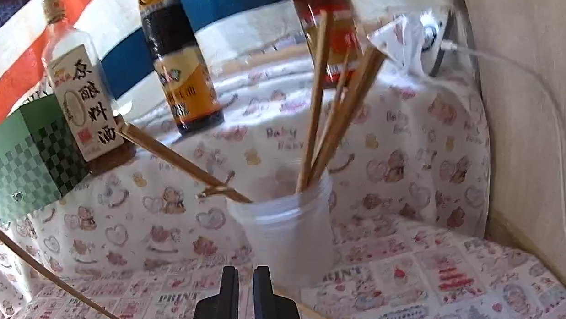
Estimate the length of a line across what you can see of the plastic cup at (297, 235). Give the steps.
Physical size ~ 12.2 cm
Edge pixels: (271, 177), (319, 282)
Size in pixels = sqrt((319 - 271)**2 + (282 - 177)**2) = 115 px
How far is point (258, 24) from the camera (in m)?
0.247
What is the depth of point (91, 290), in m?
0.366
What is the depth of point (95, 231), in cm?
34.8
